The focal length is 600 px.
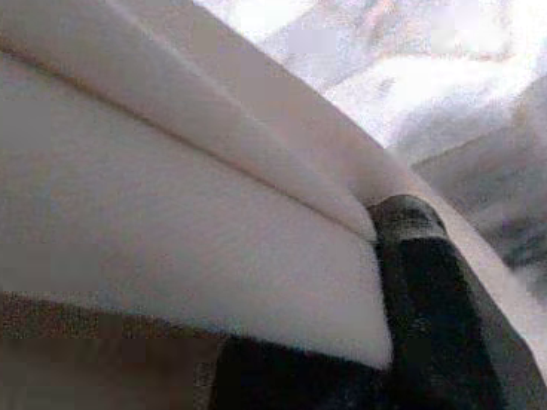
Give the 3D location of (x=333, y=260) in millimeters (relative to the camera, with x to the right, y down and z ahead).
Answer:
(7, 6, 64)

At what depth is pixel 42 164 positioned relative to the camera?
0.061 meters

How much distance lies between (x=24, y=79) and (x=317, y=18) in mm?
815

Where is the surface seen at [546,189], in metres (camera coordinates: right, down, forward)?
(0.299, -0.017, 0.629)

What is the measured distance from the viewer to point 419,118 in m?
0.726

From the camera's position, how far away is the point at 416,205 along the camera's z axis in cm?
8.3

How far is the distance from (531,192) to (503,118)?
9.5 cm

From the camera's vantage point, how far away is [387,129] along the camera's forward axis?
74.6cm

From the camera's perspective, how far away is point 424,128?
719 millimetres

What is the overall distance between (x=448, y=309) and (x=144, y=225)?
0.108 ft

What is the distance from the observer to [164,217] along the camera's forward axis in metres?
0.065

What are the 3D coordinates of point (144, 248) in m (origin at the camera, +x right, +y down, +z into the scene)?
(-0.013, 0.005, 0.063)

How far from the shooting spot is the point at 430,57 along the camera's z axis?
2.414ft

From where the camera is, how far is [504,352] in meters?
0.059

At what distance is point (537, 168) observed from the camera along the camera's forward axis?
64.0 cm

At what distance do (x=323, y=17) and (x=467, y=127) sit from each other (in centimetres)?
27.2

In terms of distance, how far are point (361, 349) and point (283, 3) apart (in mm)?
871
